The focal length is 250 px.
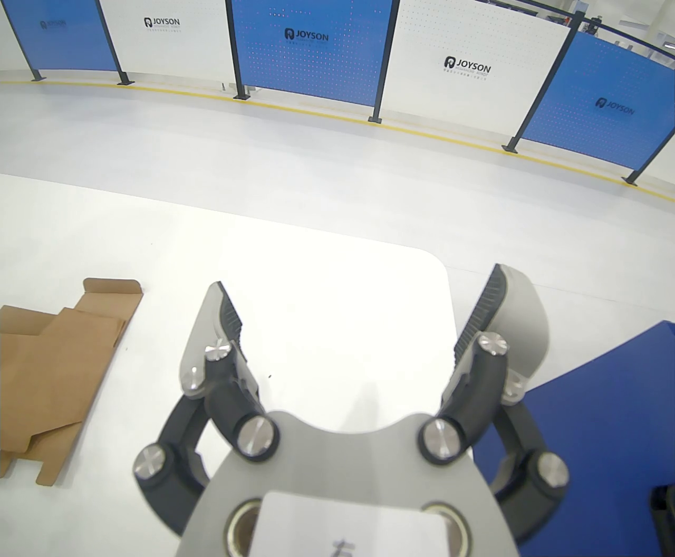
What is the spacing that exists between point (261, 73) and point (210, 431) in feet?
10.791

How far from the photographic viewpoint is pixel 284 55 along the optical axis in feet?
7.918

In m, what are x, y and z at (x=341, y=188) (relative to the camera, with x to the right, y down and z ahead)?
(-0.024, -0.546, 1.796)

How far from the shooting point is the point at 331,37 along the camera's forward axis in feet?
7.354

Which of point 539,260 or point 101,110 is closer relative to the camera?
point 539,260

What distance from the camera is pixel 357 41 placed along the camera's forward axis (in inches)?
88.21

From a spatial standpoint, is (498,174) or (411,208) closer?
(411,208)

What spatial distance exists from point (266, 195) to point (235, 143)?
81.6cm

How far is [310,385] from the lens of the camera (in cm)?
28.1

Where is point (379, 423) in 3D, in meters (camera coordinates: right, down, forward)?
(0.036, 0.169, 0.265)

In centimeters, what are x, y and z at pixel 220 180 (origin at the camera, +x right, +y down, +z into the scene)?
(-86.5, -58.1, 169.1)

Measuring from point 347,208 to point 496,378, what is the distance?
1.633 meters

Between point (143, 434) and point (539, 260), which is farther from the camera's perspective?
point (539, 260)

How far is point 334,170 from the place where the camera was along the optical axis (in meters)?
1.948

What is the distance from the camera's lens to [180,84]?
273.4 cm

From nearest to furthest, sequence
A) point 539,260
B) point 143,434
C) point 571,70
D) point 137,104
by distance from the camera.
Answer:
1. point 143,434
2. point 539,260
3. point 571,70
4. point 137,104

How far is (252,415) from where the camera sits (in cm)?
6.5

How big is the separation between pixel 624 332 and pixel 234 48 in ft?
12.622

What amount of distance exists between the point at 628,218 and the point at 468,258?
5.990 ft

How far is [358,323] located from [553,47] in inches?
118.51

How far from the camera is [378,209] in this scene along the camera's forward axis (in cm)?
168.4

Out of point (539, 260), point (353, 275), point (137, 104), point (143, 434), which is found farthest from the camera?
point (137, 104)

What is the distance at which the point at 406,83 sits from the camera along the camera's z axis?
2418mm
